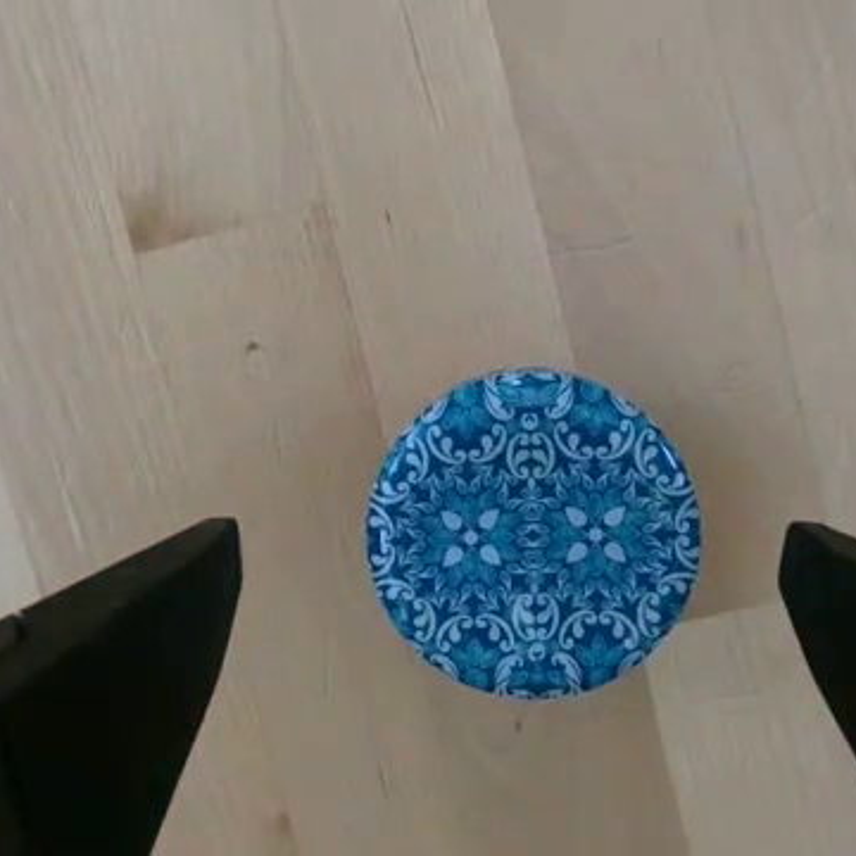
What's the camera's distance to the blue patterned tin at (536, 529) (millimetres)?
The blue patterned tin at (536, 529) sits about 140mm away.
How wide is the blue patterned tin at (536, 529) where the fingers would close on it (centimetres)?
My estimate is 5.9cm.
